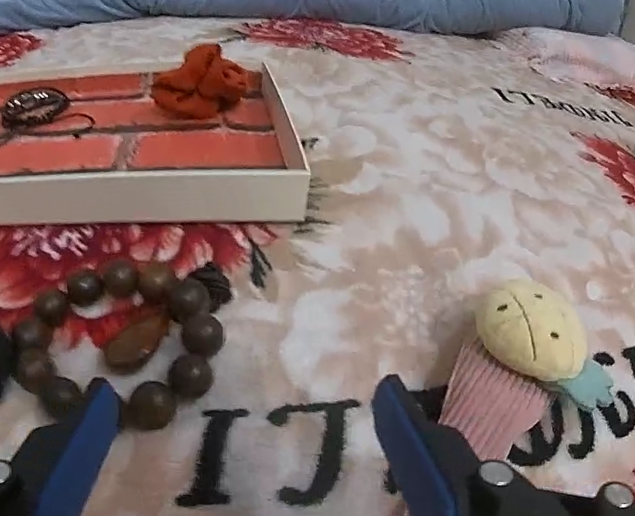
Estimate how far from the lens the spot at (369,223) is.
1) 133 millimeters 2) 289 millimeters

2

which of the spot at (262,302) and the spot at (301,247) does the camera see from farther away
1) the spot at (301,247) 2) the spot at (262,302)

1

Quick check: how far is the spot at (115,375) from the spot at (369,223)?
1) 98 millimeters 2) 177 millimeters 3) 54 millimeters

2

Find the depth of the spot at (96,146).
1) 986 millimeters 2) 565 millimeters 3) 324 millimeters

3

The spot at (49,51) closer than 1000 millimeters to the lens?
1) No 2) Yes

2

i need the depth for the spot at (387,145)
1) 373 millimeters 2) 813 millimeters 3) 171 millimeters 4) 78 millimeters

1

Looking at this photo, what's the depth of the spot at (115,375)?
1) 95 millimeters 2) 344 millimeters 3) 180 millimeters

3

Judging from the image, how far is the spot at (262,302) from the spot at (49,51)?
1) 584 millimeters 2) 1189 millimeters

1

